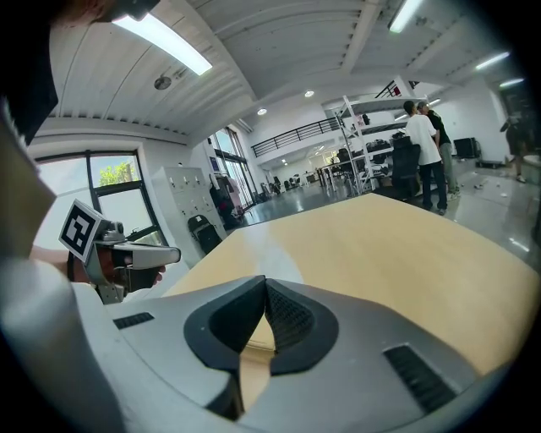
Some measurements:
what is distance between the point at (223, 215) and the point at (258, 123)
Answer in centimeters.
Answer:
382.3 cm
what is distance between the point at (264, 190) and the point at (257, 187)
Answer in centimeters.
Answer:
30.3 cm
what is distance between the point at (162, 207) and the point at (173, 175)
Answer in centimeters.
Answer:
51.8 cm
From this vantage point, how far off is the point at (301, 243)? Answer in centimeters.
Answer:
44.5 cm
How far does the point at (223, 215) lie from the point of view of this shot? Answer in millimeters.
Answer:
3001 mm
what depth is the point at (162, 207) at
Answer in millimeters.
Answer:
1616 mm
